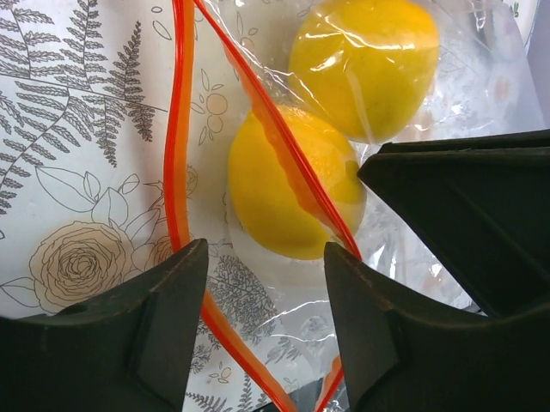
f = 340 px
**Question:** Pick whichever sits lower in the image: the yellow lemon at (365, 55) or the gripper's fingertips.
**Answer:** the gripper's fingertips

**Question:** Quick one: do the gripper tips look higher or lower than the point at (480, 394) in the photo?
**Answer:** higher

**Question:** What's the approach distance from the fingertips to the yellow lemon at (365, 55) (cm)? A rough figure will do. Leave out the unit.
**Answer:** 7

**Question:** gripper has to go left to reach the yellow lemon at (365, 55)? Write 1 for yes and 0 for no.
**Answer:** 0

